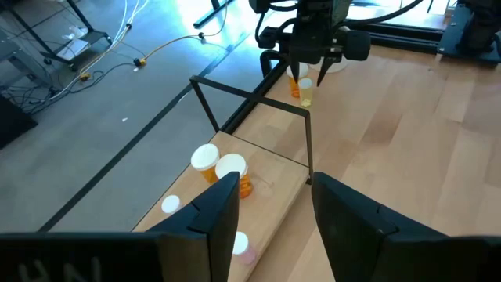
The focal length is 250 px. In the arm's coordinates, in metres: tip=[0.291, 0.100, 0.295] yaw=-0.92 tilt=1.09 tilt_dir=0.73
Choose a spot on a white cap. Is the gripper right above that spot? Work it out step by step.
White cap: at (204, 157)
Spot straight below the gripper: below the picture
Gap right in the picture ≈ -0.113 m
Gap up in the picture ≈ 0.179 m
Picture right, in the arm's axes = (cos(yaw), sin(yaw)) = (cos(-0.92), sin(-0.92)) = (0.606, -0.796)
Picture up, in the arm's axes = (-sin(yaw), cos(yaw)) = (0.796, 0.606)
Move = gap right * picture right + gap up * picture up = -0.113 * (0.606, -0.796) + 0.179 * (0.796, 0.606) = (0.074, 0.198) m
Goal = tip + move = (0.291, 0.100) + (0.074, 0.198) = (0.365, 0.298) m
Length of the move = sqrt(0.074^2 + 0.198^2) = 0.211 m
Lined up (within 0.02 m)? 0.211 >= 0.02, so no
